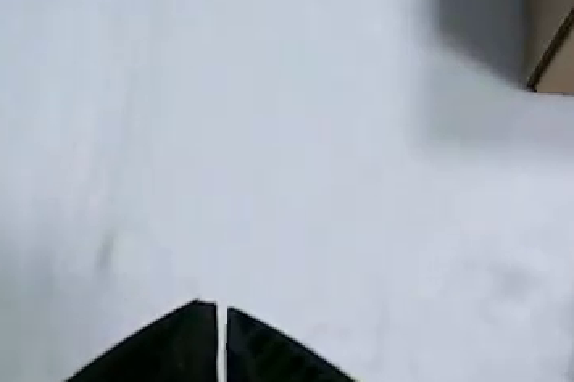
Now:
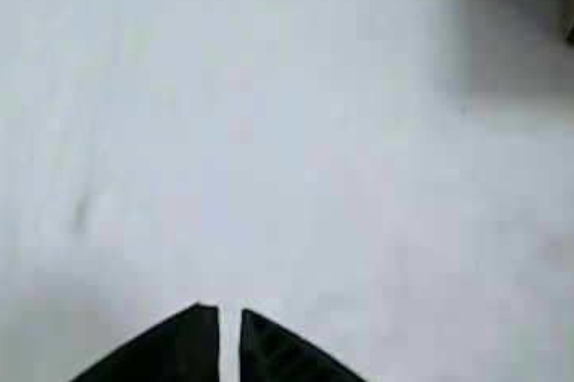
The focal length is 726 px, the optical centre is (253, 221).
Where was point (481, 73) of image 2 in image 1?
[449, 121]
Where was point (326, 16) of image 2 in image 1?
[311, 67]
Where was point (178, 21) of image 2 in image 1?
[177, 72]
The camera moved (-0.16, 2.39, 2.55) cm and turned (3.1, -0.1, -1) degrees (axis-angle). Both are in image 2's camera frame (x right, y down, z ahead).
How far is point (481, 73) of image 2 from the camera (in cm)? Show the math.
Match in image 1: (449, 121)
Lens distortion: small
With the camera's turn undone = (449, 121) rotated by (-3.1, 0.1, 1) degrees = (451, 164)
Shift in y = 164 - 73 = 91 px
Pixels from centre = 164 - 221 = -57 px
Depth = (focal length * move down - pixels from centre * move ahead) / shift = (726 * 2.39 - (-57) * 2.55) / 91 = (1735.14 - (-145.35)) / 91 = 1880.49 / 91 = 20.7 cm
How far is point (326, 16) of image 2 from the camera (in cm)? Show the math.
Match in image 1: (311, 67)
Lens distortion: small
With the camera's turn undone = (311, 67) rotated by (-3.1, 0.1, 1) degrees = (314, 109)
Shift in y = 109 - 16 = 93 px
Pixels from centre = 109 - 221 = -112 px
Depth = (focal length * move down - pixels from centre * move ahead) / shift = (726 * 2.39 - (-112) * 2.55) / 93 = (1735.14 - (-285.6)) / 93 = 2020.74 / 93 = 21.7 cm
